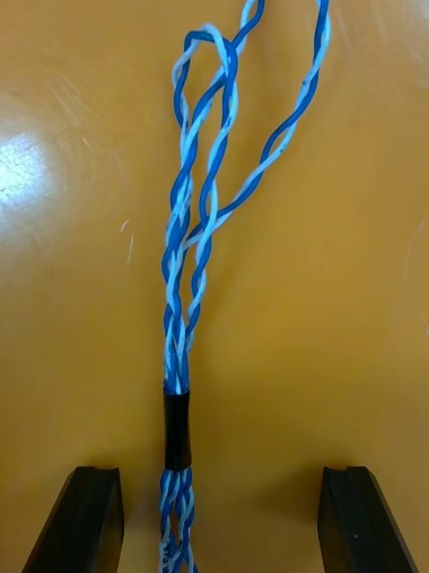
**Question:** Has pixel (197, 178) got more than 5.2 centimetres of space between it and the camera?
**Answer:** Yes

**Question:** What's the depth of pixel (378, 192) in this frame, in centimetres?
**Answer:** 8.4 centimetres

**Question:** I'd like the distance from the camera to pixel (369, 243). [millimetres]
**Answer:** 87 millimetres

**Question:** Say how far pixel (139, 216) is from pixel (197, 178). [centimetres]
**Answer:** 1.4 centimetres

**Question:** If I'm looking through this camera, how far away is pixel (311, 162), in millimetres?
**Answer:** 83 millimetres

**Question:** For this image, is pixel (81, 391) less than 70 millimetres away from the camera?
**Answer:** No

